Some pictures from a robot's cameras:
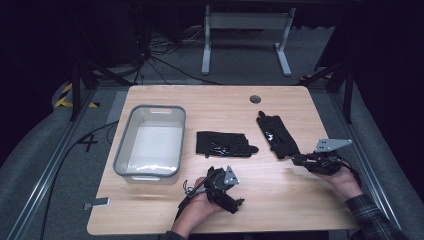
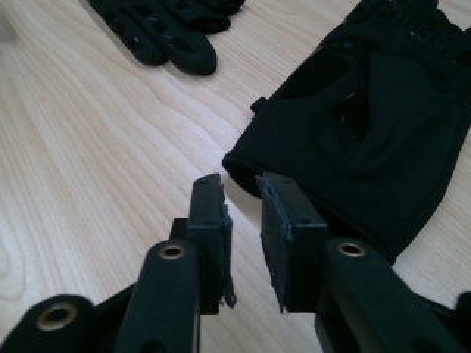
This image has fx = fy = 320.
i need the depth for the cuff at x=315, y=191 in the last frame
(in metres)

0.135 m.

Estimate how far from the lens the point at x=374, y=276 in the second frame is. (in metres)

0.063 m.

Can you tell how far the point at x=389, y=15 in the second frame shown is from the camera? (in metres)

0.211 m.

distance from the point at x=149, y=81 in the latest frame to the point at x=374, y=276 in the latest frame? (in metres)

0.178 m.

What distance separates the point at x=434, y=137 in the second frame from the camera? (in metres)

0.166 m.

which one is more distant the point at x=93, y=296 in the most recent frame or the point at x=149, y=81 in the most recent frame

The point at x=149, y=81 in the most recent frame.

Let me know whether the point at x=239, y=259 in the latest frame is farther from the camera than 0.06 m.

Yes.

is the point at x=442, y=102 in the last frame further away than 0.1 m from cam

Yes.

